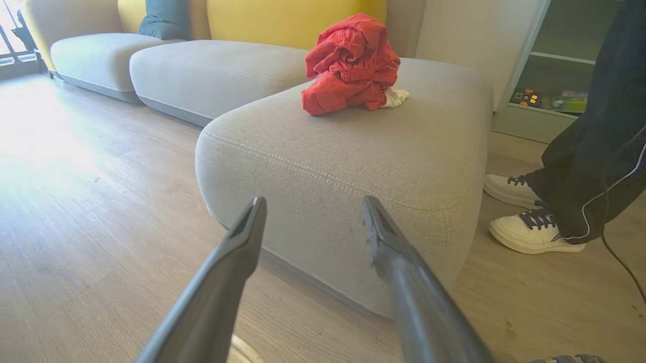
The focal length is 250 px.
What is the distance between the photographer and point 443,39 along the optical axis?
4.680 ft

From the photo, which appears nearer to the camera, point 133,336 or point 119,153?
point 133,336

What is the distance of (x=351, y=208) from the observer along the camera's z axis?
36.2 cm

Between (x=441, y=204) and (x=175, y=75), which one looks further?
(x=175, y=75)

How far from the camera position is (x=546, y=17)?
110.3 centimetres

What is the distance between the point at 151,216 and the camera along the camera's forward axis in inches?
30.33

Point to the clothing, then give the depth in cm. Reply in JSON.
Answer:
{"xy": [350, 66], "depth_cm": 44.7}

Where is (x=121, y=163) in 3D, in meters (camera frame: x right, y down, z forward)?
(-0.825, -0.047, 1.012)

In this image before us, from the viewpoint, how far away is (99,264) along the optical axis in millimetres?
621

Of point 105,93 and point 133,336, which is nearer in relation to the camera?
point 133,336

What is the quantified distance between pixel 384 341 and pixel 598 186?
23.47 inches

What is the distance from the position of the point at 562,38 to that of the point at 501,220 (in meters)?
1.046

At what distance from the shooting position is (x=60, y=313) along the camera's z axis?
20.19 inches

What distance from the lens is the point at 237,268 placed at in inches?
3.08

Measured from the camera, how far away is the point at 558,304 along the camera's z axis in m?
0.565

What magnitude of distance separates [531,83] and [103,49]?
2353 mm

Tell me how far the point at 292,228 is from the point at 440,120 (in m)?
0.358

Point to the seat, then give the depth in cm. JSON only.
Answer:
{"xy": [353, 150], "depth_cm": 40.2}

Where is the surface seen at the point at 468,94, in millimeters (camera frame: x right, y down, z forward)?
(396, -215, 662)
